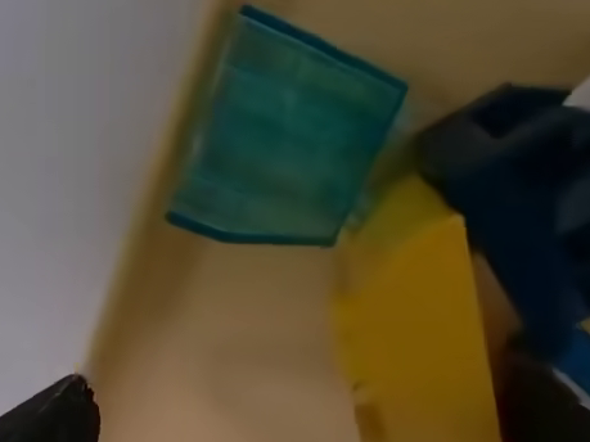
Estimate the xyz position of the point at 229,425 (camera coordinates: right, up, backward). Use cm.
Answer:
(-1.7, -5.3, -12.8)

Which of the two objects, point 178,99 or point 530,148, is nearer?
point 530,148

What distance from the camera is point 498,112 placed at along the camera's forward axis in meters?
0.09

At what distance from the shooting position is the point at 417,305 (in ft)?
0.26

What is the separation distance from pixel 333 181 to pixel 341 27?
0.03 m

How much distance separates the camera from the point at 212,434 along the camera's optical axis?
0.423 feet

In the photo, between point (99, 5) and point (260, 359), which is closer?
point (99, 5)

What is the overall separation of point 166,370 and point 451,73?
0.09 metres

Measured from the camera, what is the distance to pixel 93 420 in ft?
0.31

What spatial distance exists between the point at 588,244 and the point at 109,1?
0.10 metres

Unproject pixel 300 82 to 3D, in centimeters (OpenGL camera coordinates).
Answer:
(0.1, 2.2, -8.0)

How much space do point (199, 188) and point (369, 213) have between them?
0.04m

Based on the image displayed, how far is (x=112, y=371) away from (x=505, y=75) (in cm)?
11.2

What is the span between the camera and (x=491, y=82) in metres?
0.10

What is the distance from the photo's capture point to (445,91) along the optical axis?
103 millimetres

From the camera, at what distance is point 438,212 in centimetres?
7.8

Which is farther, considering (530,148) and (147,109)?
(147,109)

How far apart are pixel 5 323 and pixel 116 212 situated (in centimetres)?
4.0

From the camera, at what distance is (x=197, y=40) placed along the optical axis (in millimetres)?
100

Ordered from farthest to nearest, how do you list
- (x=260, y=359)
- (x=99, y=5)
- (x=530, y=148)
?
(x=260, y=359) > (x=99, y=5) > (x=530, y=148)

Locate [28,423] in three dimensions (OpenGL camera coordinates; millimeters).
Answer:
(-39, -30, -73)

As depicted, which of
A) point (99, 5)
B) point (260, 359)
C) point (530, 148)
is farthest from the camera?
point (260, 359)

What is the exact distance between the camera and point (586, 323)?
120 mm
